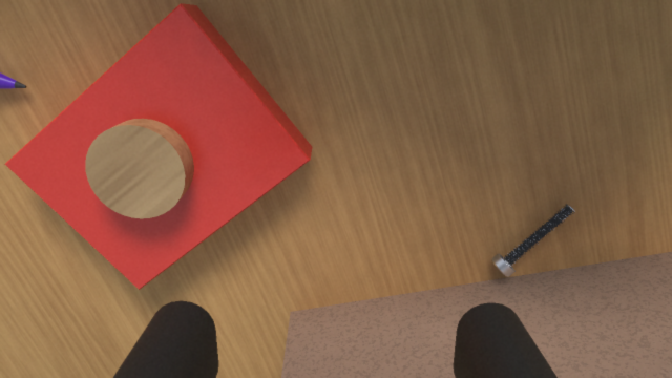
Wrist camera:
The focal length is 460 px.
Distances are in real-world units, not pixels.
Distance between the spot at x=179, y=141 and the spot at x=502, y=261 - 12.8 centimeters
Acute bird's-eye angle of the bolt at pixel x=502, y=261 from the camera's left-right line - 47 degrees
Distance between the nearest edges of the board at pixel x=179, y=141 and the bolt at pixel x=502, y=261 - 8.5 centimeters
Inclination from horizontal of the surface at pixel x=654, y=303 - 90 degrees
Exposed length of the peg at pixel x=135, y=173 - 1.0 centimeters
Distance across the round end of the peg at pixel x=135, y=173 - 3.1 centimeters
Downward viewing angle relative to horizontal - 70 degrees
